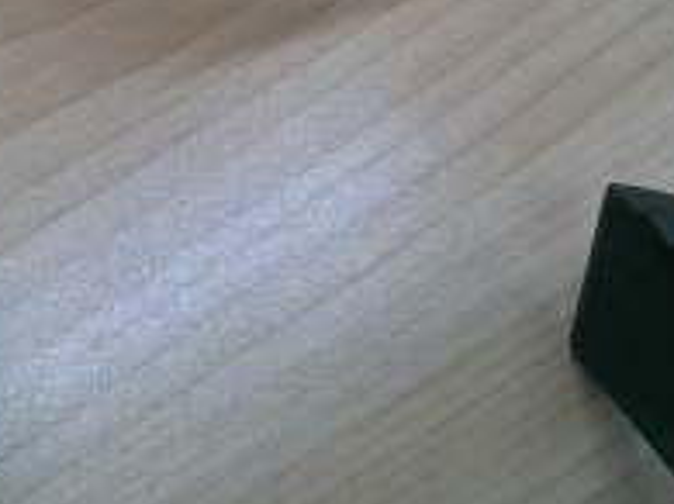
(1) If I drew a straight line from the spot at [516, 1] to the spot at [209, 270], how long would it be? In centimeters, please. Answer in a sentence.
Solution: The distance separating the spot at [516, 1] and the spot at [209, 270] is roughly 6.8 cm.
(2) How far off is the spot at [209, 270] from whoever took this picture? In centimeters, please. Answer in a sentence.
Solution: Seen from the camera, the spot at [209, 270] lies at a depth of 9.9 cm.
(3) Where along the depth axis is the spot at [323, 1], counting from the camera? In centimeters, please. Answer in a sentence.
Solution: Relative to the camera, the spot at [323, 1] sits at a depth of 11.9 cm.
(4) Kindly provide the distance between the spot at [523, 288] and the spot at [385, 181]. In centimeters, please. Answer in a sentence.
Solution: The estimated distance from the spot at [385, 181] to the spot at [523, 288] is 2.3 cm.
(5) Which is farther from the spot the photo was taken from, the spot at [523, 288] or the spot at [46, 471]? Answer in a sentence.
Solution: Between the spot at [46, 471] and the spot at [523, 288], the one that lies farther from the camera is the spot at [523, 288].
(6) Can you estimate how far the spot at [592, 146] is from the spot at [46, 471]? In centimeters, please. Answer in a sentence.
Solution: Measured in 3D, the distance from the spot at [46, 471] to the spot at [592, 146] is 8.8 cm.
